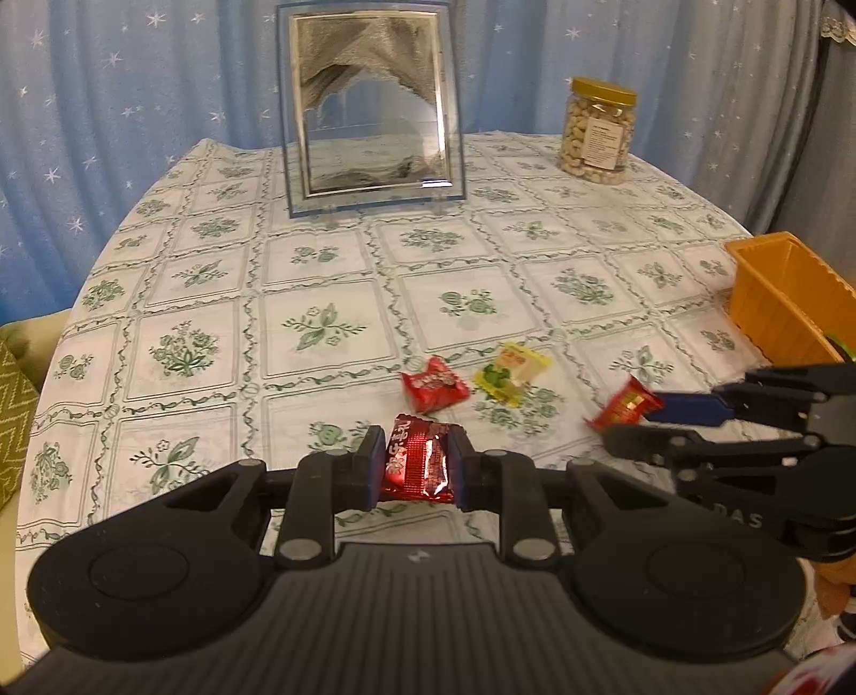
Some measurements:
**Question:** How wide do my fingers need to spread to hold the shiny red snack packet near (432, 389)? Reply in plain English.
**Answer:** A gripper closing on the shiny red snack packet near (432, 389) needs an opening of about 0.031 meters.

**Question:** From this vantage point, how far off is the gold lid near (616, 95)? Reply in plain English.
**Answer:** The depth of the gold lid near (616, 95) is 0.401 meters.

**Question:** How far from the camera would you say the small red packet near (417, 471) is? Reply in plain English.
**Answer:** The camera sees the small red packet near (417, 471) at a depth of 0.139 meters.

